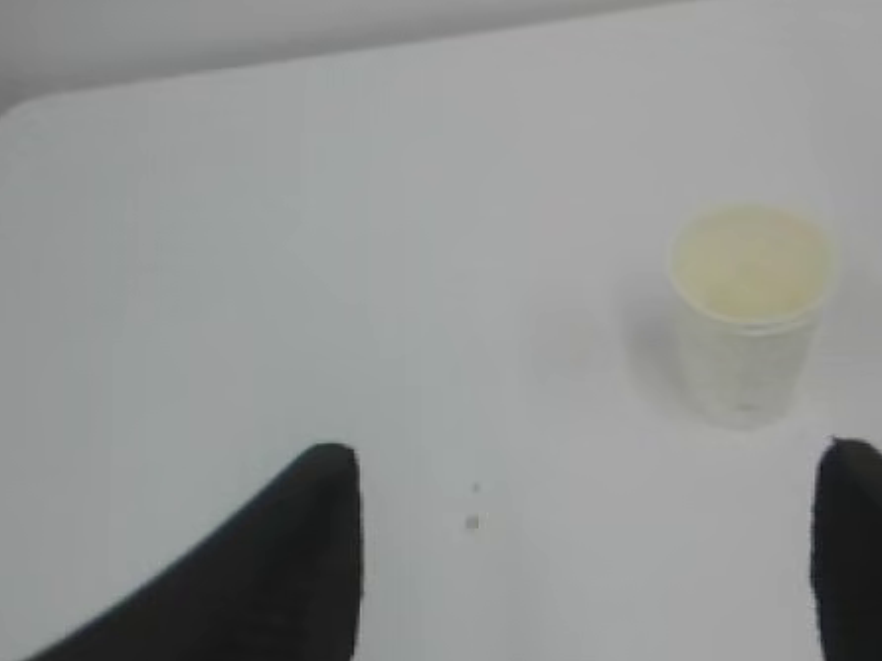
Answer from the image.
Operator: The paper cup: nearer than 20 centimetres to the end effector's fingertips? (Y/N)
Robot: N.
